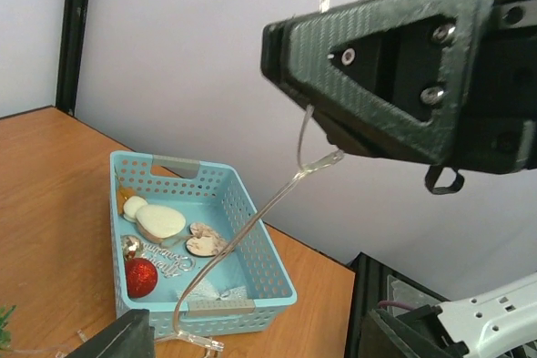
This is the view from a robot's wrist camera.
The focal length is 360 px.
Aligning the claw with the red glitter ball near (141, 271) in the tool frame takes 13.9 centimetres left and 18.2 centimetres down.
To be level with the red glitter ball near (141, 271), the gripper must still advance 28.4 centimetres.
